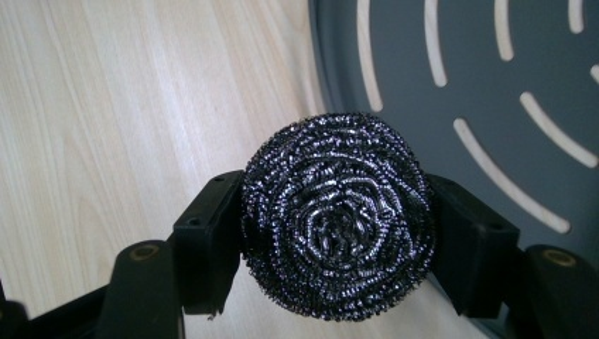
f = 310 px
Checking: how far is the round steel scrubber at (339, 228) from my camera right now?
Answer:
6.5 cm
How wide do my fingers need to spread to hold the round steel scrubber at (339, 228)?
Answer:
4.4 cm
